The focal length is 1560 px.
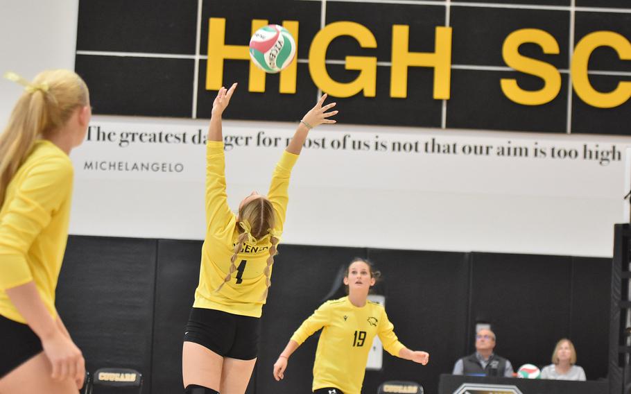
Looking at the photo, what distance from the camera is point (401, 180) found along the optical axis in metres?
18.6

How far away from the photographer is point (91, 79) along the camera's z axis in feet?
61.3

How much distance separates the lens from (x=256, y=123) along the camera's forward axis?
18.6 meters

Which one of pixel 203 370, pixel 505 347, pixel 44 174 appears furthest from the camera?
pixel 505 347

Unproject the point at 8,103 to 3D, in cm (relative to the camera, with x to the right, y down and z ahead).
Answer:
(-369, -112, 1880)

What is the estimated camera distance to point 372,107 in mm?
18641

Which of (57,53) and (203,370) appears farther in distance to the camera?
(57,53)

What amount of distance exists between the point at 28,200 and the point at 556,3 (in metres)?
15.3

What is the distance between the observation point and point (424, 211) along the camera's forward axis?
61.1ft

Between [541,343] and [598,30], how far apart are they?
3.84 metres

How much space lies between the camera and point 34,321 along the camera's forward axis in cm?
411

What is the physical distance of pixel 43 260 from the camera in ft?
14.4

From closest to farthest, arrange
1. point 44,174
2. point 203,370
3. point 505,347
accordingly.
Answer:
point 44,174 → point 203,370 → point 505,347

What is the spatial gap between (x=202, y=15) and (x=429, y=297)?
4.34 metres

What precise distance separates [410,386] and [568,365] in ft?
8.78

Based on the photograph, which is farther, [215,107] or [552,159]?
[552,159]

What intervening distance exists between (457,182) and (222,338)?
10337 mm

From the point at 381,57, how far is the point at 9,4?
454 cm

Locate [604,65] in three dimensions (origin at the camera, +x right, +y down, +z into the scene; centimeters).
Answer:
(347, -157, 1872)

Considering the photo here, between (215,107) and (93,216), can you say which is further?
(93,216)

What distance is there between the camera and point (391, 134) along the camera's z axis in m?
18.7

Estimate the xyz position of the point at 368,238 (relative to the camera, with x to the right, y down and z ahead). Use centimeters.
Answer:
(63, 50, 1856)

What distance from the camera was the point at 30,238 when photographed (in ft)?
13.6
